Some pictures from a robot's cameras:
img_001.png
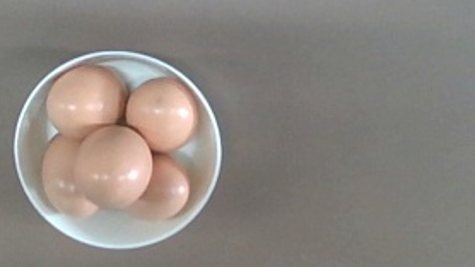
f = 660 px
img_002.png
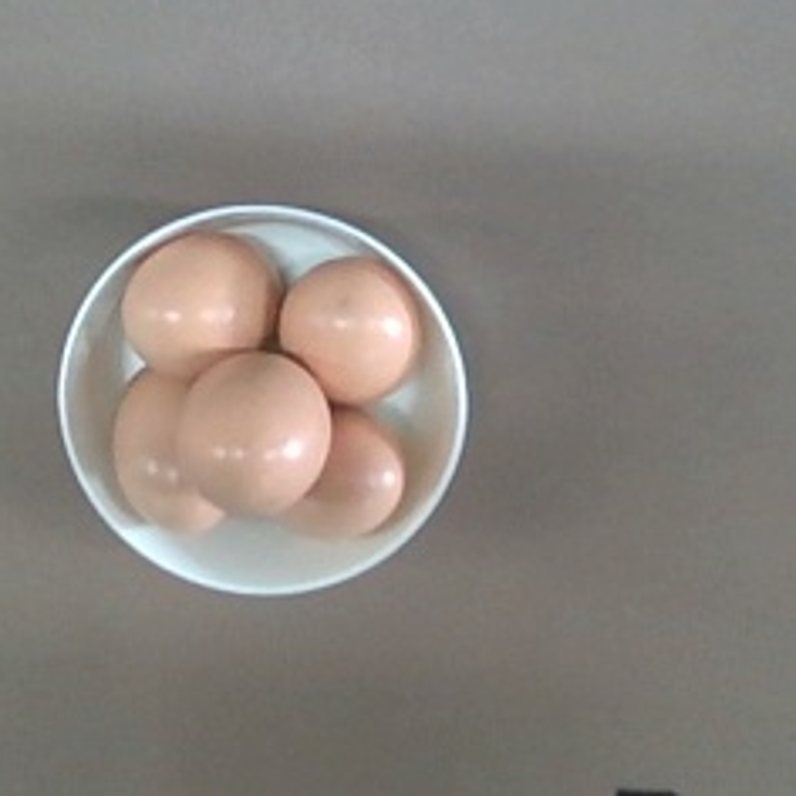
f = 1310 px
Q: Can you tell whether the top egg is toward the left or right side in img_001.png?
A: Left.
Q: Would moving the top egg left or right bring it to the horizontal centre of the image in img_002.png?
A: Right.
